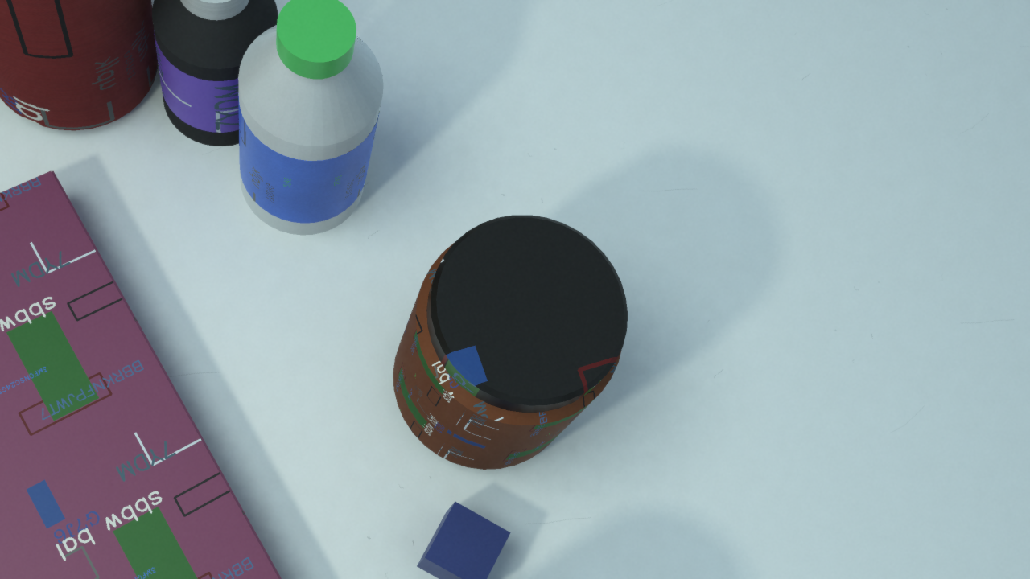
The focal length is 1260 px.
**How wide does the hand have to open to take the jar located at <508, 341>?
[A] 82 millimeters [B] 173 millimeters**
[A] 82 millimeters

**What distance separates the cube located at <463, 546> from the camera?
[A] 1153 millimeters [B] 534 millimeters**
[B] 534 millimeters

